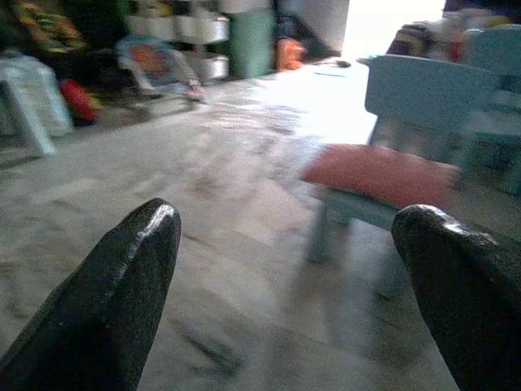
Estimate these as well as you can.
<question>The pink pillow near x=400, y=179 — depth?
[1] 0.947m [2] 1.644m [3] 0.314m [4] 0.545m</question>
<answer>1</answer>
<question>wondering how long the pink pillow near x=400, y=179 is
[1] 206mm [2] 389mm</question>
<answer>2</answer>
